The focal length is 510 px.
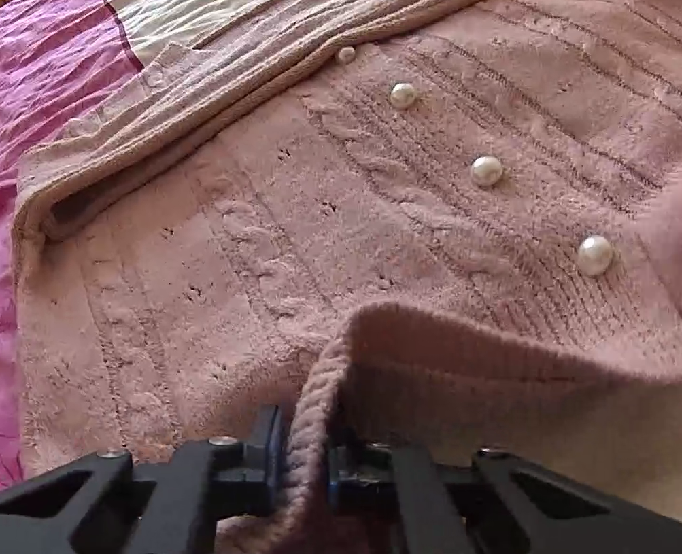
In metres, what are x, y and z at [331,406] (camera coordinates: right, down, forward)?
(-0.002, 0.031, 0.119)

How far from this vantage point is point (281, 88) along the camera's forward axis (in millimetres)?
282

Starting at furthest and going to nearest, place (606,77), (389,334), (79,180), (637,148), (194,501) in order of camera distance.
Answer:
1. (79,180)
2. (606,77)
3. (637,148)
4. (389,334)
5. (194,501)

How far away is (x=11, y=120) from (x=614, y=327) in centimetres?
73.2

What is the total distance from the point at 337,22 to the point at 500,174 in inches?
6.93

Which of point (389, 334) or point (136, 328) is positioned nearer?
point (389, 334)

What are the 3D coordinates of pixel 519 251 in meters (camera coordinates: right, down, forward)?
(0.063, -0.010, 0.173)

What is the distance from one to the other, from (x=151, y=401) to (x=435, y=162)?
15.1 centimetres

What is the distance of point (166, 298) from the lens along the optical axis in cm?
21.4

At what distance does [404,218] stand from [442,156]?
38 millimetres

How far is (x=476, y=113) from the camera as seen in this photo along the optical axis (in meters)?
0.23

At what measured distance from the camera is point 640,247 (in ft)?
0.51

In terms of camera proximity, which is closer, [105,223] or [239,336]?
[239,336]

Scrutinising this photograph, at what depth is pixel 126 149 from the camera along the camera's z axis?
0.27 m

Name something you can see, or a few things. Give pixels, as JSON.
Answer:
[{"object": "dusty-pink cable-knit cardigan", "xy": [234, 253]}]

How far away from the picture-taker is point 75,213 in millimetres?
269

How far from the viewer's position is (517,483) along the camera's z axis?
0.283ft

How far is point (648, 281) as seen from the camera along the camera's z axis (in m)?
0.15
